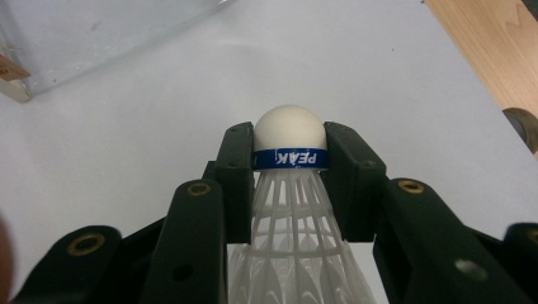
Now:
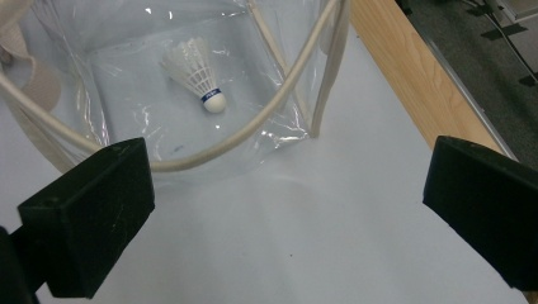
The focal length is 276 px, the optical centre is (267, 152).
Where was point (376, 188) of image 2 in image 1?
[342, 40]
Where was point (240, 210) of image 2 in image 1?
[180, 87]
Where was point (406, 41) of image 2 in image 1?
out of view
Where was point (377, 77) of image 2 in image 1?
out of view
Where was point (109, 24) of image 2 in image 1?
out of view
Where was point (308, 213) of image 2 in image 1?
[262, 79]
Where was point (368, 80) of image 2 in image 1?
out of view
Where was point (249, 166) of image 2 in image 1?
[184, 35]
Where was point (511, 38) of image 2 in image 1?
out of view
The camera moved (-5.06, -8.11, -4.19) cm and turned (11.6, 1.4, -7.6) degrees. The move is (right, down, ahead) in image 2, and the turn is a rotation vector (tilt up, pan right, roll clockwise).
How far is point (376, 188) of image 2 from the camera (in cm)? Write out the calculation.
In image 1: (342, 40)
Lens distortion: small
Without the rotation = (342, 40) rotated by (-11.6, -1.4, 7.6) degrees = (341, 111)
Shift in y = 111 − 188 = -77 px
Pixels from centre = 111 − 152 = -41 px
Depth = (focal length × move down − pixels from centre × move ahead) ÷ shift = (276 × (-8.11) − (-41) × (-4.19)) ÷ (-77) = (-2238.36 − 171.79) ÷ (-77) = -2410.15 ÷ (-77) = 31.3 cm
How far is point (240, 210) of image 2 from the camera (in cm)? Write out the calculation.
In image 1: (180, 87)
Lens distortion: small
Without the rotation = (180, 87) rotated by (-11.6, -1.4, 7.6) degrees = (181, 133)
Shift in y = 133 − 210 = -77 px
Pixels from centre = 133 − 152 = -19 px
Depth = (focal length × move down − pixels from centre × move ahead) ÷ shift = (276 × (-8.11) − (-19) × (-4.19)) ÷ (-77) = (-2238.36 − 79.61) ÷ (-77) = -2317.97 ÷ (-77) = 30.1 cm
